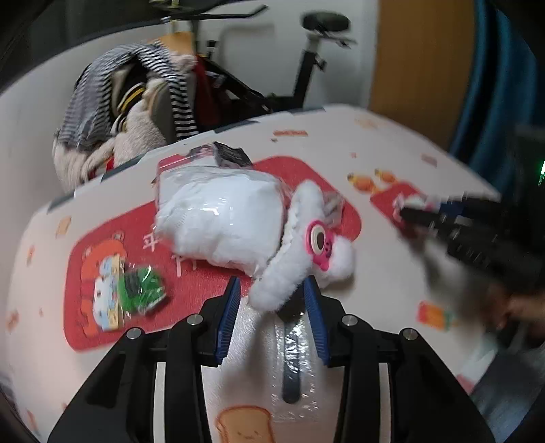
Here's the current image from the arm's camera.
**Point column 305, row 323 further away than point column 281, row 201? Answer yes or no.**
No

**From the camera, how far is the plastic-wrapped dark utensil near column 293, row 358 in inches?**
5.2 inches

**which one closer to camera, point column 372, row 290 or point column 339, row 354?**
Point column 339, row 354

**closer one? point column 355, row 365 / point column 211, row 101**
Point column 355, row 365

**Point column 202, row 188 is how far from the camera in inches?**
6.7 inches

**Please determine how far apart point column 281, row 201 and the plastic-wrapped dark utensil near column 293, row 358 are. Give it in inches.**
5.0 inches

